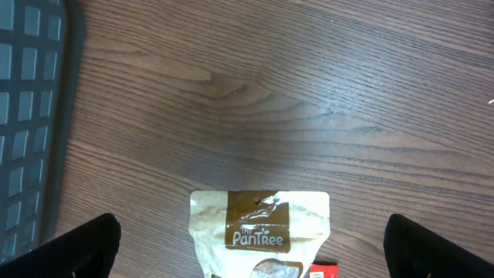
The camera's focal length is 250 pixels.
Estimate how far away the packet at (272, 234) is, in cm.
27.7
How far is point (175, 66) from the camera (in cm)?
27.1
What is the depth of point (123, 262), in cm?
32.3
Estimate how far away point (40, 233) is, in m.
0.287
